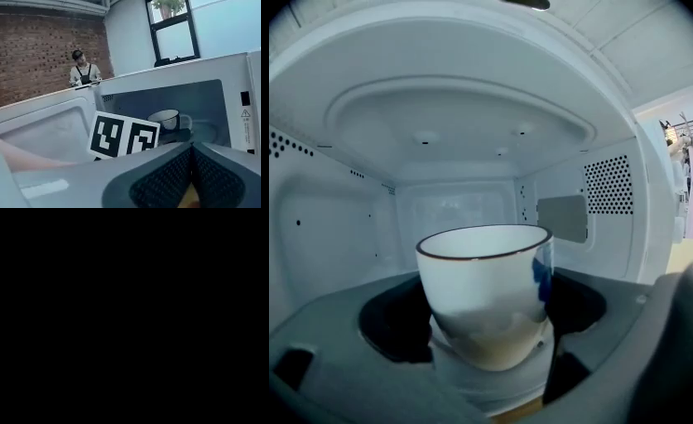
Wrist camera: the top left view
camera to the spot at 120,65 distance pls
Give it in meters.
3.44 m

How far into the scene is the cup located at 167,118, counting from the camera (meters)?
0.31 m

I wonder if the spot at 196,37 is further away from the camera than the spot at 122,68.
No

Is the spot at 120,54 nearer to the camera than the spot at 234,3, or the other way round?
The spot at 234,3

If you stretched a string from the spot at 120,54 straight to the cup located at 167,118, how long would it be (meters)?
3.26 m

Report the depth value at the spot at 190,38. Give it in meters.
2.28 m

